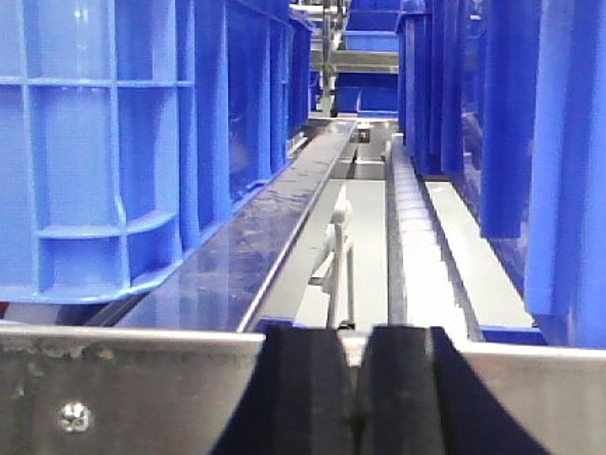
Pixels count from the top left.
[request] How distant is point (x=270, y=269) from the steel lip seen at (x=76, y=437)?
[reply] About 0.137 m
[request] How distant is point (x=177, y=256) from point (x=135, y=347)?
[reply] About 0.098 m
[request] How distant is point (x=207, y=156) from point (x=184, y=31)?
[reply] About 0.072 m
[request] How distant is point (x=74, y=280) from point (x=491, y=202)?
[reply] About 0.194 m
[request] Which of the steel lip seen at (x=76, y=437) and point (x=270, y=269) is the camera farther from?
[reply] Point (x=270, y=269)
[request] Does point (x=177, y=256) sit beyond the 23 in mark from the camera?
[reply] No
